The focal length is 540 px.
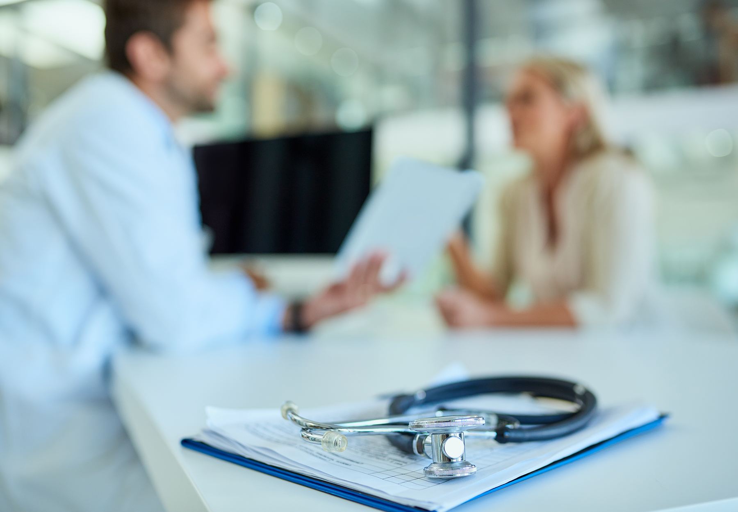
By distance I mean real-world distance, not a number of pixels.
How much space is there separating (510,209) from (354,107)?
4.32ft

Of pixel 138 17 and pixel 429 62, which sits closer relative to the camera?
pixel 138 17

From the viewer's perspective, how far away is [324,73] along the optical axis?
291 centimetres

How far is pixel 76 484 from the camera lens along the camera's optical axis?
26.5 inches

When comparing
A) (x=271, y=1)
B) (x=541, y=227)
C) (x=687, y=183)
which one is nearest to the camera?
(x=541, y=227)

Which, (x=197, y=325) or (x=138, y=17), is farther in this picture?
(x=138, y=17)

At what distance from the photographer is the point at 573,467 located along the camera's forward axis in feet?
1.25

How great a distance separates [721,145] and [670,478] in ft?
8.08

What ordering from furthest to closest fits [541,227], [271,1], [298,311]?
[271,1] > [541,227] > [298,311]

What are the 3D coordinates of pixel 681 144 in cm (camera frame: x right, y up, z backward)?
(139, 50, -241)

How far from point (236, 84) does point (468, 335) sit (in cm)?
237

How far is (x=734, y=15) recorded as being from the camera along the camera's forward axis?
230cm

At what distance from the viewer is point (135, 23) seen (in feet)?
3.77

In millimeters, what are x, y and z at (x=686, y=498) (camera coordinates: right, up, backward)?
(191, -146, -327)

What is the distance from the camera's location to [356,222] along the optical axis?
1.46m

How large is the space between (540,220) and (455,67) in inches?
51.4

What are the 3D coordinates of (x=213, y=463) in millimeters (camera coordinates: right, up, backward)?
(-113, -151, -397)

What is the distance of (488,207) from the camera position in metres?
2.67

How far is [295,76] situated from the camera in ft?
9.78

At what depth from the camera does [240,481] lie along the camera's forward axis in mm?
363

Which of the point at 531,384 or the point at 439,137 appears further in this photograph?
the point at 439,137

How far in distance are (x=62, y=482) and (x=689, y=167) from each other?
261 cm

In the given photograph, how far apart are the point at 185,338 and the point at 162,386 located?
0.26m
